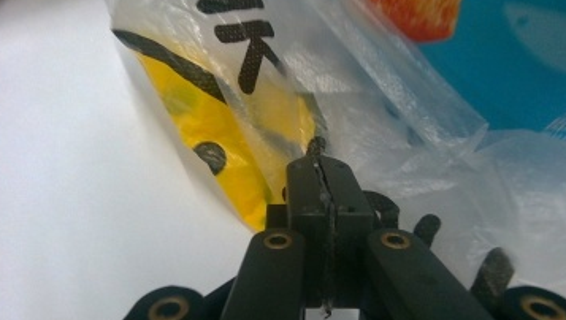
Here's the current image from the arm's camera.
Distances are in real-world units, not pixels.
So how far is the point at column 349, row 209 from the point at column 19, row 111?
approx. 0.17 m

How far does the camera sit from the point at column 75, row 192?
approx. 0.13 m

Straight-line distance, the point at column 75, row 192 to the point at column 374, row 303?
approx. 0.12 m

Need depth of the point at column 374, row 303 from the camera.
approx. 0.07 m

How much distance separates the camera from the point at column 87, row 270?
approx. 0.12 m

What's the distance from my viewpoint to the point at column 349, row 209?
approx. 0.08 m

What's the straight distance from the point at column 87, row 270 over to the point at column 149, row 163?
approx. 0.04 m

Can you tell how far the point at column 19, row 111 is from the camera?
approx. 0.16 m

